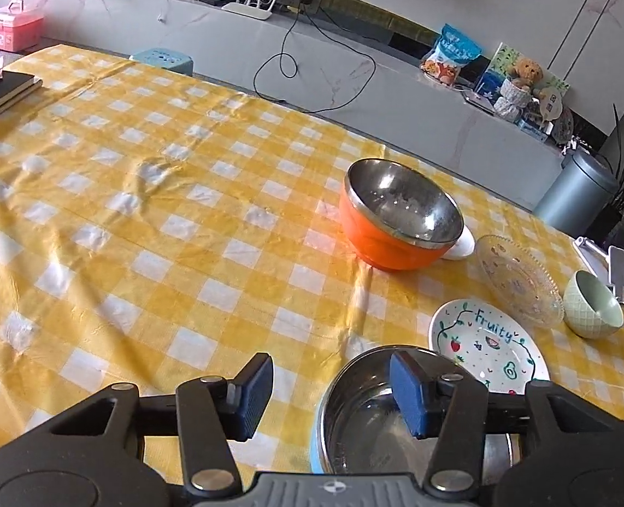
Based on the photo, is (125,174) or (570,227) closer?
(125,174)

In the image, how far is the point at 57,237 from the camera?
12.01 inches

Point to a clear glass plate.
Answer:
(518, 279)

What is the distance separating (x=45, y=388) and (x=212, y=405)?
8.22 inches

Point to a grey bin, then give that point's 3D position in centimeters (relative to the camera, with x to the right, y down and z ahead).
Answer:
(581, 192), at (108.2, -25.5, 137.9)

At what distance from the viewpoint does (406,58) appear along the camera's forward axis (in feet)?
5.380

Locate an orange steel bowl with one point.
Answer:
(398, 222)

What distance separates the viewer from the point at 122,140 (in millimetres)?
431

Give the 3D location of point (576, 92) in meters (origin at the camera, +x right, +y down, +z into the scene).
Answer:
(1.241, -0.782, 1.531)

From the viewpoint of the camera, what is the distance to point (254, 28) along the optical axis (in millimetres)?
1438

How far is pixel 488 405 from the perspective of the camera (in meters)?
0.089

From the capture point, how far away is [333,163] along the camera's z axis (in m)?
0.536

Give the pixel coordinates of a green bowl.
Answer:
(594,304)

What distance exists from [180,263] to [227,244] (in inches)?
1.98

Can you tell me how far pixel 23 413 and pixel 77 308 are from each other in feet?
0.302

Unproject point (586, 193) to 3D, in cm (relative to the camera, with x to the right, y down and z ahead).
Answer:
(109.9, -25.3, 136.5)

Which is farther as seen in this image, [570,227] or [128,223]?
[570,227]

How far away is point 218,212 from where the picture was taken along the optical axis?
0.394 m

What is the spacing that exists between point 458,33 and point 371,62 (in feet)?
1.469

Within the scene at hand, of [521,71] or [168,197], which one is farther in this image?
[521,71]

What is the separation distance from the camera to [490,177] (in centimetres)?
166.1
